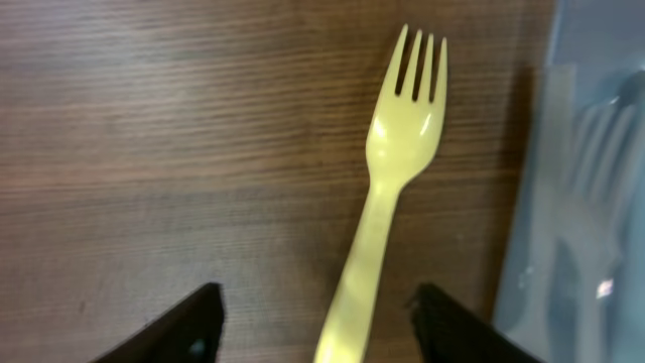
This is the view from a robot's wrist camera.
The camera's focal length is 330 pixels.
[request] Determine the axial distance between the fingertips and the yellow fork near (388, 202). Answer in centimetres. Just the number.
[reply] 4.0
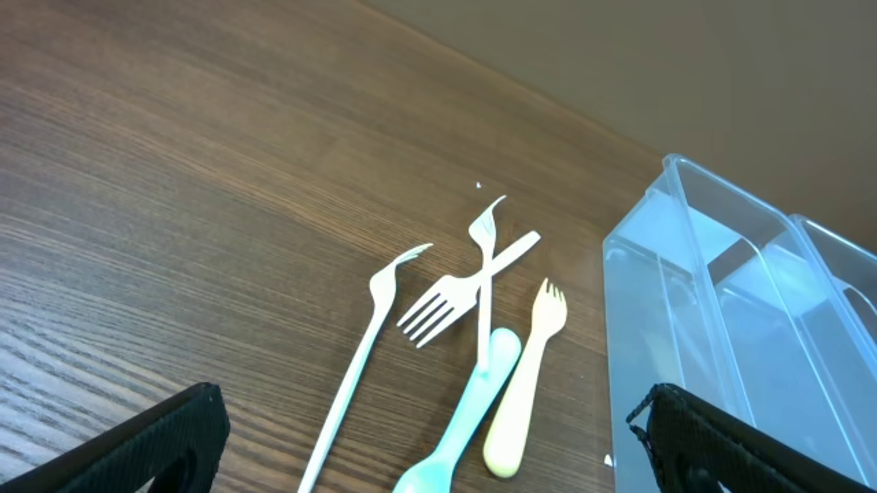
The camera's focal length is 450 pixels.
[request] Determine the axial distance between the fingertips and the white forks near (359, 358). Answer in centimetres. Just the number.
[reply] 11.9
